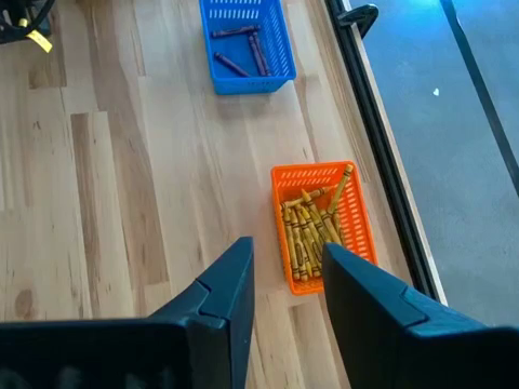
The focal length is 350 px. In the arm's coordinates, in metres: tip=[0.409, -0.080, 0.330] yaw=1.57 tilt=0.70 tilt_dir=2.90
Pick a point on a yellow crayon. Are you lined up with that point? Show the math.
Yellow crayon: at (349, 166)
Spot straight below the gripper: (214, 296)
Error right in the picture ~ 0.157 m
Error up in the picture ~ 0.158 m
Picture right, in the arm's axes = (cos(yaw), sin(yaw)) = (cos(1.57), sin(1.57)) = (0.001, 1.000)
Picture up, in the arm's axes = (-sin(yaw), cos(yaw)) = (-1.000, 0.001)
Move = error right * picture right + error up * picture up = 0.157 * (0.001, 1.000) + 0.158 * (-1.000, 0.001) = (-0.158, 0.157) m
Target = tip + move = (0.409, -0.080) + (-0.158, 0.157) = (0.251, 0.077) m
Length of the move = sqrt((-0.158)**2 + 0.157**2) = 0.223 m
Lined up (within 0.02 m)? 0.223 >= 0.02, so no
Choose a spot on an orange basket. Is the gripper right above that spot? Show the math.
Orange basket: at (314, 176)
Spot straight below the gripper: (214, 296)
Error right in the picture ~ 0.116 m
Error up in the picture ~ 0.148 m
Picture right, in the arm's axes = (cos(yaw), sin(yaw)) = (cos(1.57), sin(1.57)) = (0.001, 1.000)
Picture up, in the arm's axes = (-sin(yaw), cos(yaw)) = (-1.000, 0.001)
Move = error right * picture right + error up * picture up = 0.116 * (0.001, 1.000) + 0.148 * (-1.000, 0.001) = (-0.148, 0.116) m
Target = tip + move = (0.409, -0.080) + (-0.148, 0.116) = (0.261, 0.036) m
Length of the move = sqrt((-0.148)**2 + 0.116**2) = 0.188 m
Lined up (within 0.02 m)? 0.188 >= 0.02, so no
